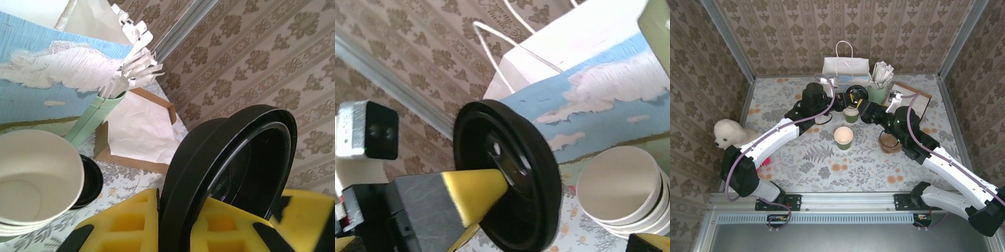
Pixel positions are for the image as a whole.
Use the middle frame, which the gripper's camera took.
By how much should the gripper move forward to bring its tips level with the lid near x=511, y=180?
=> Roughly 71 mm.
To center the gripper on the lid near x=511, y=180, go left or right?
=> I'd say right.
